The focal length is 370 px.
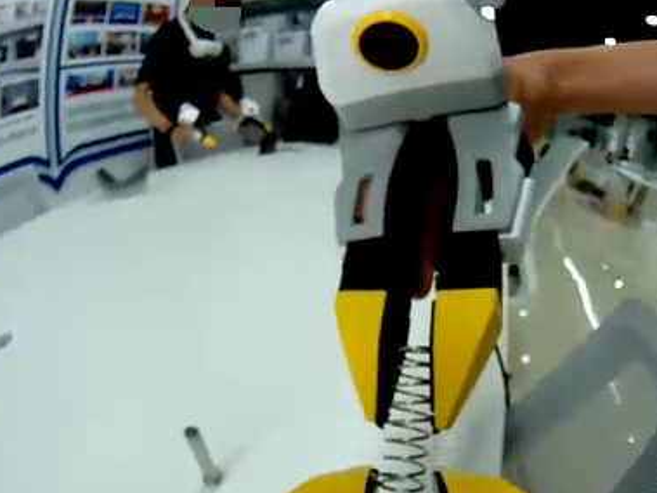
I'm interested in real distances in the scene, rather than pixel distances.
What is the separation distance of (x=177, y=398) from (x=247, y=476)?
0.110 meters

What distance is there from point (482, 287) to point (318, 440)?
0.219 meters

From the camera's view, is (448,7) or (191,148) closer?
(448,7)

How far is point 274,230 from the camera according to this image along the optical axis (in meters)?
0.693

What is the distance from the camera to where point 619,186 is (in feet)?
13.365

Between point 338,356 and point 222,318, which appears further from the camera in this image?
point 222,318

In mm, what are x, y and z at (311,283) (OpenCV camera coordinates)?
(-24, 51, 506)

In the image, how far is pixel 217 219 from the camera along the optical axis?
0.746 meters

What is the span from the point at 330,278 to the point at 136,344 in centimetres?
27.8

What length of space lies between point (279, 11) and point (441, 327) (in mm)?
3193

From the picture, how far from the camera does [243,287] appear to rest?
49.3 centimetres

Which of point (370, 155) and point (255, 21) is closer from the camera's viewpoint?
point (370, 155)

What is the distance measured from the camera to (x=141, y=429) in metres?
0.263

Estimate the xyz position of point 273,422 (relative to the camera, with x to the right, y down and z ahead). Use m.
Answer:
(-0.051, 0.145, 0.282)

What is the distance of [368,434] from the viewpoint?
0.891 feet

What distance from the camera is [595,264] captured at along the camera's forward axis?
2.614 m

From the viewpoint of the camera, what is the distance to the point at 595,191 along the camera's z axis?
4383 mm
